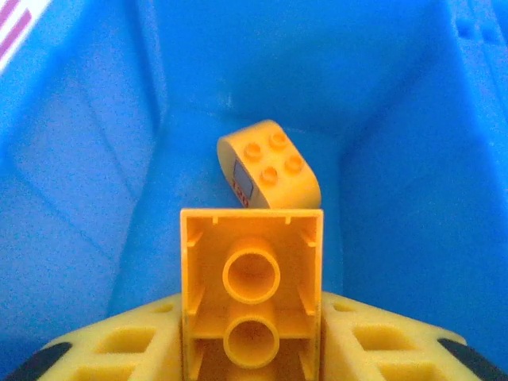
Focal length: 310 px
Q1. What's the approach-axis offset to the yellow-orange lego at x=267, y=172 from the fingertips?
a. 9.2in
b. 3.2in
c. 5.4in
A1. b. 3.2in

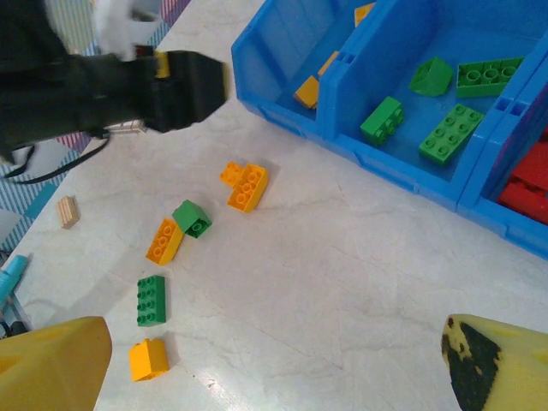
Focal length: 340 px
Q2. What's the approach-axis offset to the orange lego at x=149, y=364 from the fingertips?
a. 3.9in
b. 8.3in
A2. b. 8.3in

